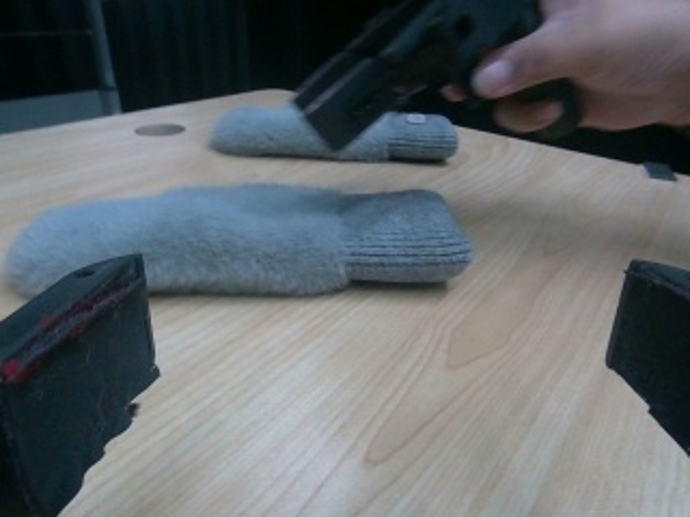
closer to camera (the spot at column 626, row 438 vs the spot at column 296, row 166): The spot at column 626, row 438
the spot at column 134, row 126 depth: 49.4 cm
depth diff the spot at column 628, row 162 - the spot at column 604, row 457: 32.4 cm
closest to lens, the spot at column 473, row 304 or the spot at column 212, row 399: The spot at column 212, row 399
